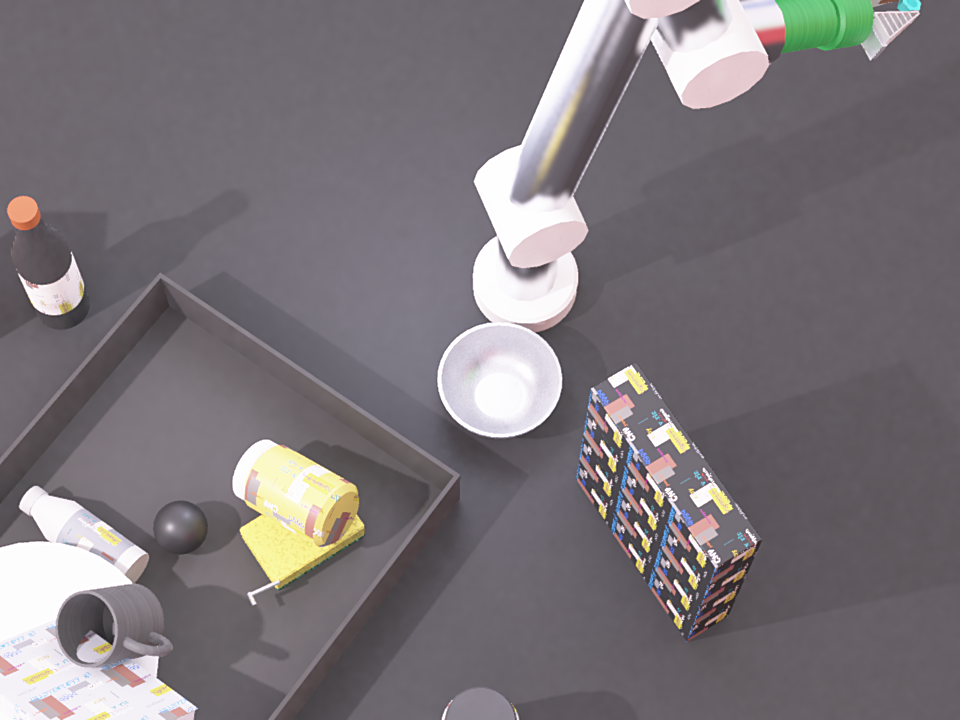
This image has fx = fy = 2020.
line length the jar located at (296, 493) to the point at (149, 537) (m): 0.19
the bowl located at (499, 380) to the bottle located at (83, 531) straight line (m): 0.48
distance from camera to the point at (52, 570) (m): 2.07
Distance (the point at (52, 570), the point at (495, 405)) (m): 0.50
camera-to-bottle located at (83, 531) distance (m): 2.10
the jar located at (296, 493) distance from viewpoint (m): 2.07
the bowl located at (499, 380) camera distance (m): 2.22
